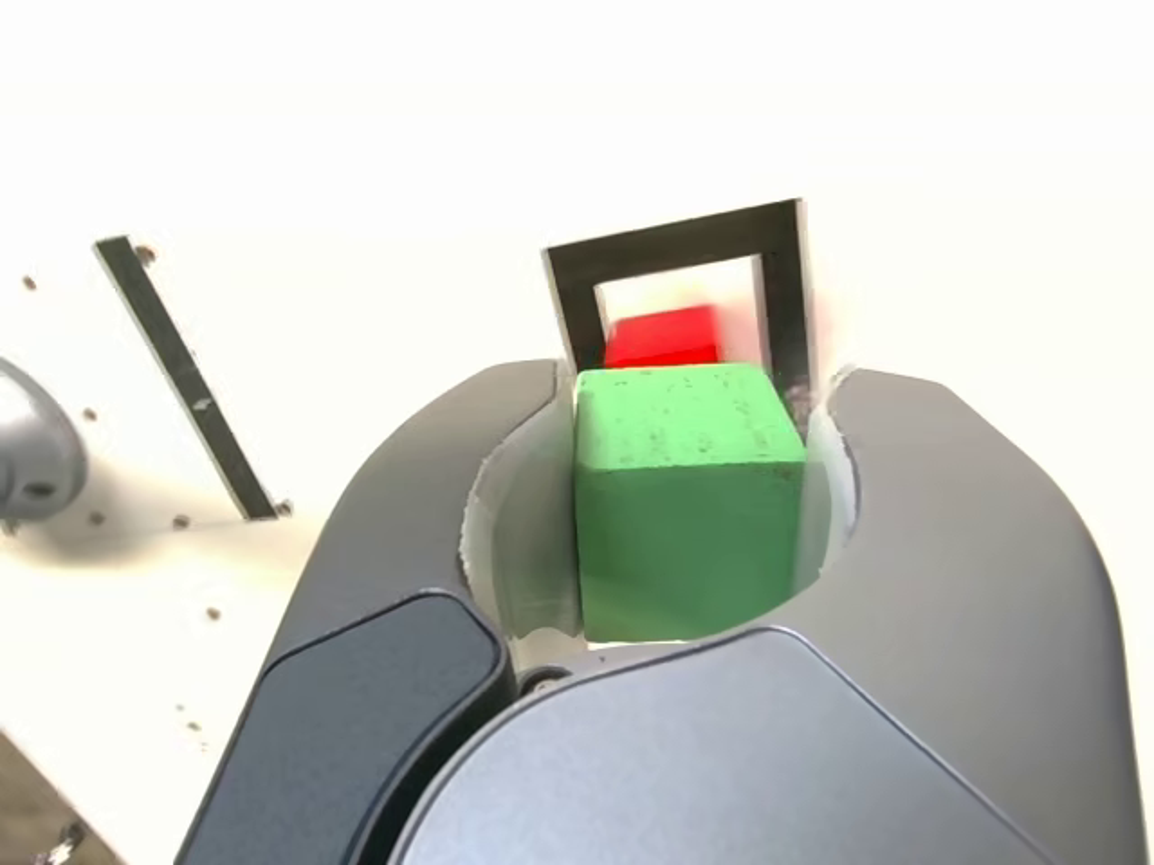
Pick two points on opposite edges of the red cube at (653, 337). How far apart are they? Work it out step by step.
Actual size ≈ 4.4 cm
Edges: (608, 340), (721, 333)
Apparent size = √((721 − 608)² + (340 − 333)²) = 113 px
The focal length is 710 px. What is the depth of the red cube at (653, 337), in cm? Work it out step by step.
Distance = focal length × actual size / apparent size = 710 × 4.4 / 113 = 27.6 cm
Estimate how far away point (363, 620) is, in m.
0.073
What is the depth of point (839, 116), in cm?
24.0
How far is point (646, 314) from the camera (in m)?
0.284
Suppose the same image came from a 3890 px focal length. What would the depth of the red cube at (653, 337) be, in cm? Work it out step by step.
Distance = focal length × actual size / apparent size = 3890 × 4.4 / 113 = 151.5 cm
